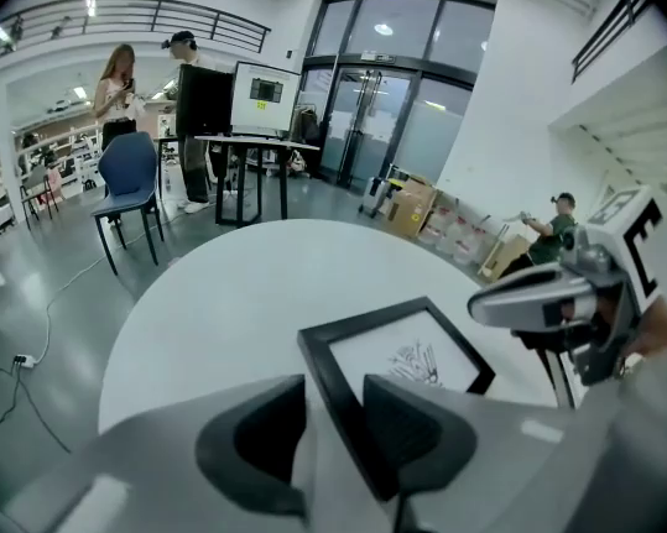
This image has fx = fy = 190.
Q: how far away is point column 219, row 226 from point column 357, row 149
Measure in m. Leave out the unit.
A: 3.08
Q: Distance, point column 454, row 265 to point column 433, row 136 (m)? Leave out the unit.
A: 2.20
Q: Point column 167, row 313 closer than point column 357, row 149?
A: yes
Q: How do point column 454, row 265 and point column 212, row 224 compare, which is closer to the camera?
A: point column 212, row 224
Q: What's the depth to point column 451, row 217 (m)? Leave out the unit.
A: 2.29
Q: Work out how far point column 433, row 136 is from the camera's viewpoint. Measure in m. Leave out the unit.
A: 2.61
